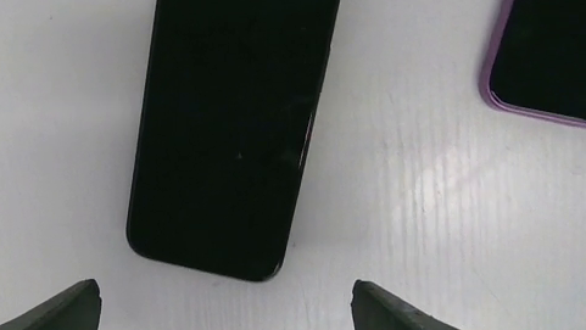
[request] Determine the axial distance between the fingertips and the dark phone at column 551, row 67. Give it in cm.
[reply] 8.0 centimeters
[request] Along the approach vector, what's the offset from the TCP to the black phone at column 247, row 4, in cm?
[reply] 11.0 centimeters
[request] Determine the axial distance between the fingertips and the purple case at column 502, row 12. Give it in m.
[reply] 0.097 meters
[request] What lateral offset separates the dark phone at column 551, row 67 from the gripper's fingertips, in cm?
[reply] Right: 12.2 centimeters
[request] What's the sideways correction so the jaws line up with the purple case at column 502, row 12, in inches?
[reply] Right: 4.1 inches
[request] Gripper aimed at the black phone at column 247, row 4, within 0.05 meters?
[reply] Yes
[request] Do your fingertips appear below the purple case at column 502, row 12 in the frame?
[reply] Yes
